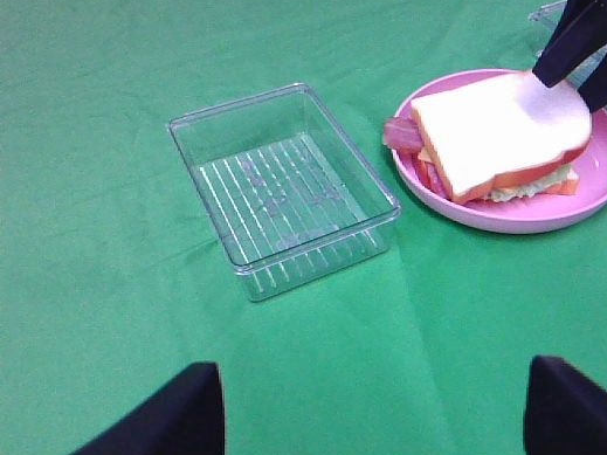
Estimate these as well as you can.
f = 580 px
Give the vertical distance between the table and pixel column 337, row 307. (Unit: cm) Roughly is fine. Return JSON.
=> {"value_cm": 0}
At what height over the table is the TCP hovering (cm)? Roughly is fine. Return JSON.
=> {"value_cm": 24}
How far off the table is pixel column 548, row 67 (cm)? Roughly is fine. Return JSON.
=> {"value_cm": 11}
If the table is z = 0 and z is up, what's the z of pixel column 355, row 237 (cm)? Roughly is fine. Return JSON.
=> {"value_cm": 3}
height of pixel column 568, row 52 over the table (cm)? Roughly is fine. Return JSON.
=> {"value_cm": 12}
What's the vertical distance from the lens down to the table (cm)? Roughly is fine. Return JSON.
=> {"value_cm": 36}
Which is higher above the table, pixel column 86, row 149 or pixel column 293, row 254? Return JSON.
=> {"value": "pixel column 293, row 254"}
